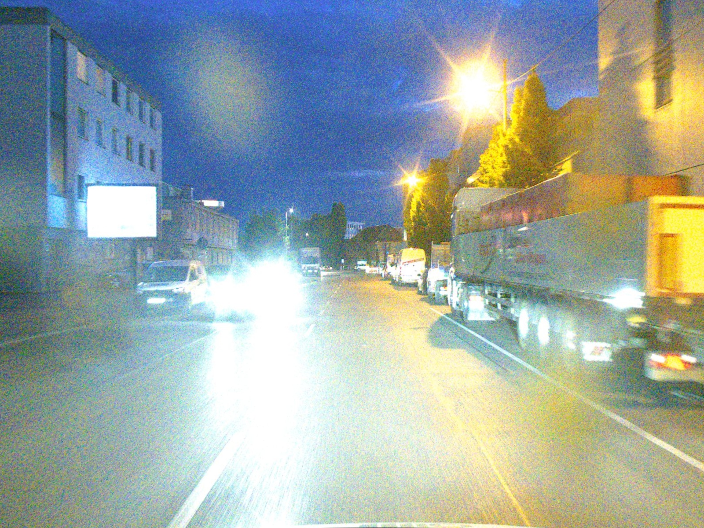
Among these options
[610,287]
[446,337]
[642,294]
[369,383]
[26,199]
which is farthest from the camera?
[26,199]

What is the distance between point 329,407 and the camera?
7.63 metres

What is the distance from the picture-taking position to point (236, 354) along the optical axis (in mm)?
12027

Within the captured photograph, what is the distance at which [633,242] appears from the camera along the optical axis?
25.1 feet

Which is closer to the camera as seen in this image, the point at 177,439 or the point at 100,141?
the point at 177,439

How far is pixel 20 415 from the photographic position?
7566 millimetres

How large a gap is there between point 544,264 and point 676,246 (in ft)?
13.6

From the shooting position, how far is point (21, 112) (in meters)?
35.0

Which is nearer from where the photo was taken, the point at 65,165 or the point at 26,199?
the point at 26,199

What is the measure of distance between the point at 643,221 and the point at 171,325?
14451mm

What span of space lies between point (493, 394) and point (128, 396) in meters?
4.30

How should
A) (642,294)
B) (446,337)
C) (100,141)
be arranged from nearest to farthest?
(642,294) < (446,337) < (100,141)

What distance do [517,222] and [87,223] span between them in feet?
103

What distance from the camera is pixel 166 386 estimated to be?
8.96 meters

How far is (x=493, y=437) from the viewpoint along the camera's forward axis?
20.9ft

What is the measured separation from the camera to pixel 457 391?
28.5 feet

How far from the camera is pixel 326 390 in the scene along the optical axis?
868 cm

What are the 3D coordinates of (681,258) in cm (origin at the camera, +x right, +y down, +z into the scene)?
(331, -6, 702)

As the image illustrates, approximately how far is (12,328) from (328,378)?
40.2 ft

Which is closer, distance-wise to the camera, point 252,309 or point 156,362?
point 156,362

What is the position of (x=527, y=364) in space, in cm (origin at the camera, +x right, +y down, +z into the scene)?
(276, 150, 1103)

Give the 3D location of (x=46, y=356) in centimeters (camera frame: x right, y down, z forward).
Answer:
(-546, 158, 1296)

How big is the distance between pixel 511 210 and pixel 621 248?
22.7 feet
